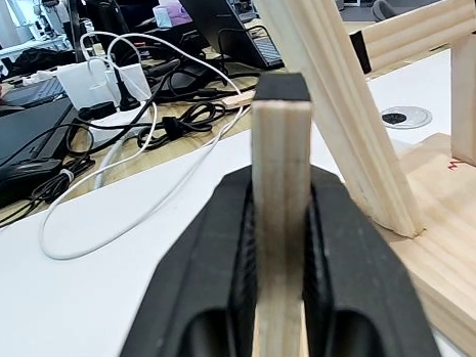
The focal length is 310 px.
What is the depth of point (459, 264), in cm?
15.2
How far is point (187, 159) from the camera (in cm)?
34.9
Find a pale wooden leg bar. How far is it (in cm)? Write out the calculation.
Position in the image: (387, 43)
Edge pixels: (416, 9), (430, 48)
Size in pixels = √((430 − 416)² + (48 − 9)²) = 41 px
Actual size ≈ 2.1 cm
Distance from the camera = focal length × actual size ÷ size in pixels = 310 × 2.1 ÷ 41 = 15.9 cm
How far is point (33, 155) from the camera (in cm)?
40.0
